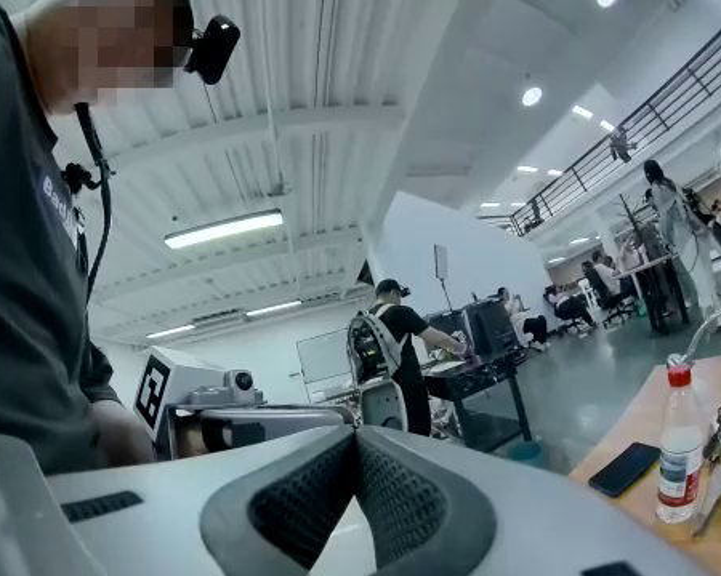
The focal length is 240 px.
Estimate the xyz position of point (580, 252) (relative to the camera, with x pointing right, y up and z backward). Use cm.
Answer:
(465.6, 87.9, -411.7)

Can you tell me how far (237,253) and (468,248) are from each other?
3468mm

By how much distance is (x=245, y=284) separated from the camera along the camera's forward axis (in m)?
4.131

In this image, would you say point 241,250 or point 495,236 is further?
point 495,236

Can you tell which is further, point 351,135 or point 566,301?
point 566,301

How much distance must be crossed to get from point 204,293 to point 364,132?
147.98 inches

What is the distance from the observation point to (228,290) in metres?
4.175

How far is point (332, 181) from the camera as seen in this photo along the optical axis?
2.478m

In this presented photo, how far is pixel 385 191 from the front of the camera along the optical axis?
2.508m

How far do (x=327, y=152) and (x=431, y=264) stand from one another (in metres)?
2.052

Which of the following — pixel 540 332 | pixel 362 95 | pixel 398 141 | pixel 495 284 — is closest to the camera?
pixel 362 95

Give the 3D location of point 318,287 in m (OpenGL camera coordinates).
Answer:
(-0.807, 0.022, -4.564)

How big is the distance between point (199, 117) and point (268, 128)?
0.501m

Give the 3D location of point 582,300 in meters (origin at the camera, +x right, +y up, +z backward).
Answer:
(3.680, -0.109, -3.197)

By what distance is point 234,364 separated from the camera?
14.381 feet

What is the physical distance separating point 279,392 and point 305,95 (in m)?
4.670

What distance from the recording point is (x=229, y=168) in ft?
6.182

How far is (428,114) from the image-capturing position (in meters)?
1.654

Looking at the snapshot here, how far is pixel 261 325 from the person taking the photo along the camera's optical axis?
15.380 feet

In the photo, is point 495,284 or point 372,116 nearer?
point 372,116

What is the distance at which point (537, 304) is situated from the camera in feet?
12.161

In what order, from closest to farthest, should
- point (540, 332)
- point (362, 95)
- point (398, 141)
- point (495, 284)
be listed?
point (362, 95), point (398, 141), point (540, 332), point (495, 284)

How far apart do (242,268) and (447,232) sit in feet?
10.633
